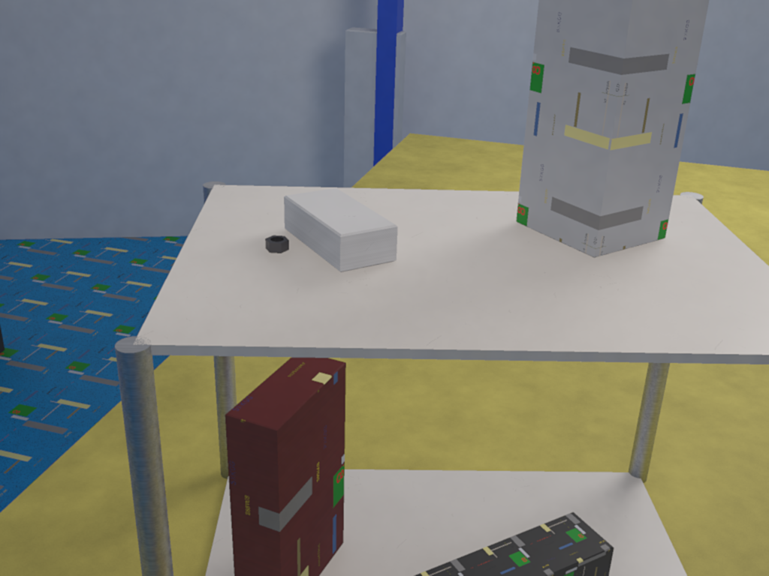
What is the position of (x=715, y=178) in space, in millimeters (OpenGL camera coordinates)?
(627, 209, -1603)

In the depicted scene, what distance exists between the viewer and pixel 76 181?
2.887 meters

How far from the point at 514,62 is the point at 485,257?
253.8cm

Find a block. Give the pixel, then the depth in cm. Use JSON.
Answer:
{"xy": [340, 229], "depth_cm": 49.3}

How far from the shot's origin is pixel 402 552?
2.153ft

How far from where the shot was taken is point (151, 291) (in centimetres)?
259.9

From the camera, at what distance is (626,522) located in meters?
0.696

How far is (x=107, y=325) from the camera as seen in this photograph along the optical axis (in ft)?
7.833

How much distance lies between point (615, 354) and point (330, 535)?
1.003ft

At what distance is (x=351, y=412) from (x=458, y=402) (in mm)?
111

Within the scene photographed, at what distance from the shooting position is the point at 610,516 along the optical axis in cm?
70.2

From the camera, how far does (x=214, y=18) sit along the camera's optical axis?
2.723 m

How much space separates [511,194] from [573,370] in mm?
353

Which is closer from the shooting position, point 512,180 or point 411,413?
point 411,413

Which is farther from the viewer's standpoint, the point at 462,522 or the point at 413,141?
the point at 413,141

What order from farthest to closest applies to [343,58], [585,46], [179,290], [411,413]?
[343,58]
[411,413]
[585,46]
[179,290]

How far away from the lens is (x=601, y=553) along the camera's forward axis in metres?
0.608

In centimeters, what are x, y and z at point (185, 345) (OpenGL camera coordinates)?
(-9.7, -2.8, -41.1)
